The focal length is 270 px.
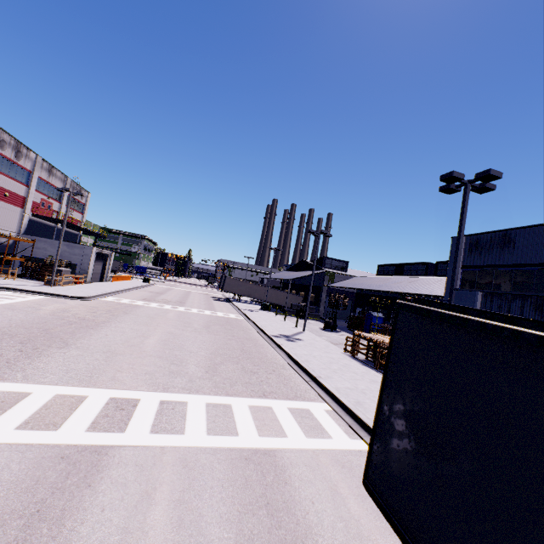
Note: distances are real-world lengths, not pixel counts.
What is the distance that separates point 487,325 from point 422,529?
237 cm

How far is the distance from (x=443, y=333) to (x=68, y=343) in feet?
47.5

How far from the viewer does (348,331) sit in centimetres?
3366

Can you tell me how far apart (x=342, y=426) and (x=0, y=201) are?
1571 inches

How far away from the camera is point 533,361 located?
231cm

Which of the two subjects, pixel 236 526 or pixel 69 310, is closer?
pixel 236 526

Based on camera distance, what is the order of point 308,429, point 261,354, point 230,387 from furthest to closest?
point 261,354 > point 230,387 > point 308,429

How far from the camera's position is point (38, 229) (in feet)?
121

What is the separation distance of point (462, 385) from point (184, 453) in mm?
5970

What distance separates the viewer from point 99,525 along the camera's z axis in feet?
13.7

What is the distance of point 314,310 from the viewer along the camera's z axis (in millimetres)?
43438

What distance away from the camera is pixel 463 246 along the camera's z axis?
67.1 ft

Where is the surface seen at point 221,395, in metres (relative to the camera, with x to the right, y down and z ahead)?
(-1.77, 4.34, 9.54)

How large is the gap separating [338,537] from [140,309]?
928 inches

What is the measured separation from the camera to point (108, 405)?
25.0 ft

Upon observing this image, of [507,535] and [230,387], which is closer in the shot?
[507,535]

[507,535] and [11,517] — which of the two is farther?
[11,517]

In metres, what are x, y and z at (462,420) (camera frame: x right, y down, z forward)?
(1.95, 1.52, 2.79)

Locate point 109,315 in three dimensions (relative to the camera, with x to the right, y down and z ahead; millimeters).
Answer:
(-11707, 3148, 19562)

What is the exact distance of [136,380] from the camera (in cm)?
959

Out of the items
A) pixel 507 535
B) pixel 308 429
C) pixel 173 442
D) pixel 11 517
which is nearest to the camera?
pixel 507 535

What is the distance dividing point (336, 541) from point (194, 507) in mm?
2510

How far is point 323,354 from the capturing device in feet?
57.9
